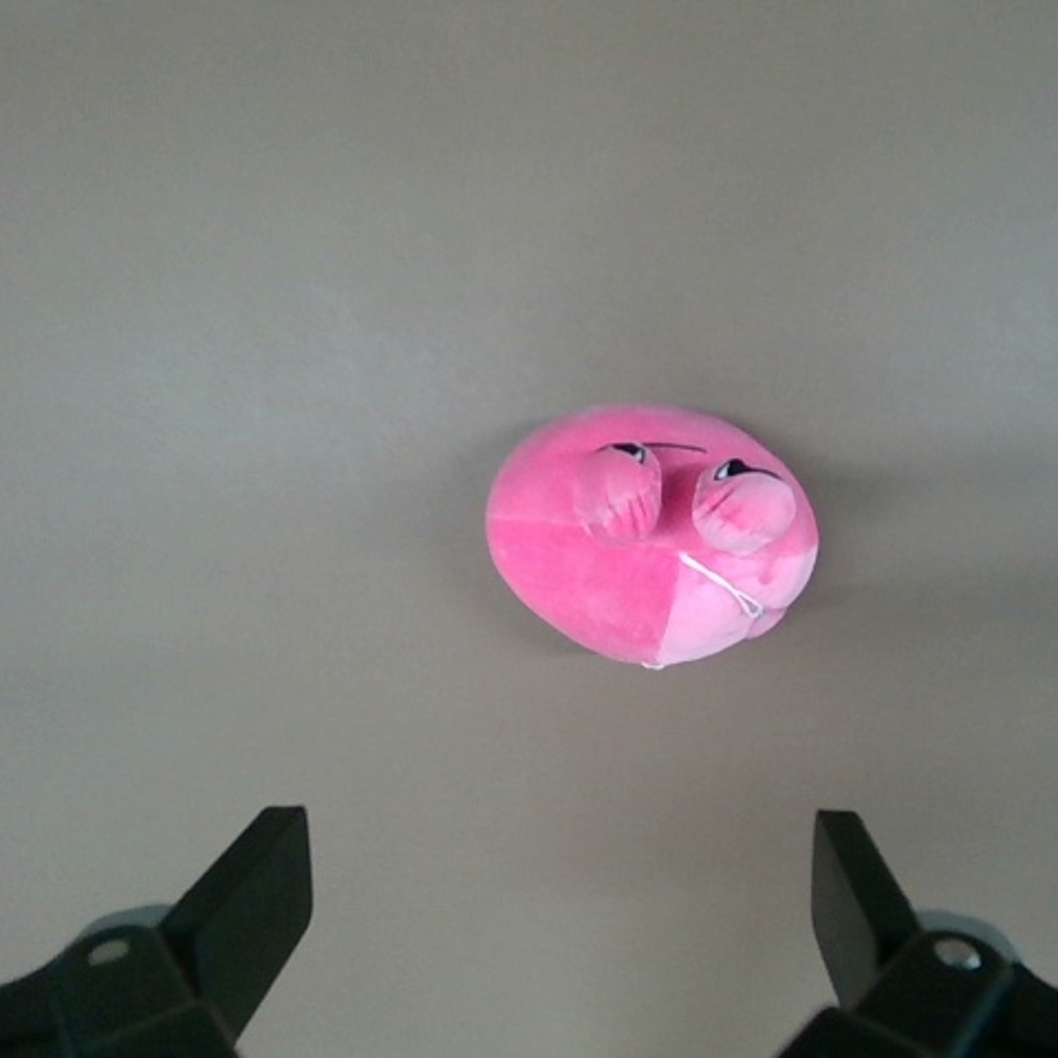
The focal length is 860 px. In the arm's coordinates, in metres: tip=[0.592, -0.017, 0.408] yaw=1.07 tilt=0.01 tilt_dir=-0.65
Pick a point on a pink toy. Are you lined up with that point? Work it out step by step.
Pink toy: at (644, 527)
Spot straight below the gripper: (597, 604)
Offset right in the image ≈ 0.023 m
Offset up in the image ≈ 0.045 m
Image right, in the arm's axes = (cos(yaw), sin(yaw)) = (cos(1.07), sin(1.07)) = (0.480, 0.877)
Image up, in the arm's axes = (-sin(yaw), cos(yaw)) = (-0.877, 0.480)
Move = offset right × image right + offset up × image up = 0.023 × (0.480, 0.877) + 0.045 × (-0.877, 0.480) = (-0.028, 0.042) m
Target = tip + move = (0.592, -0.017) + (-0.028, 0.042) = (0.564, 0.025) m
Length of the move = √((-0.028)² + 0.042²) = 0.050 m
Lined up (within 0.02 m)? 0.050 ≥ 0.02, so no
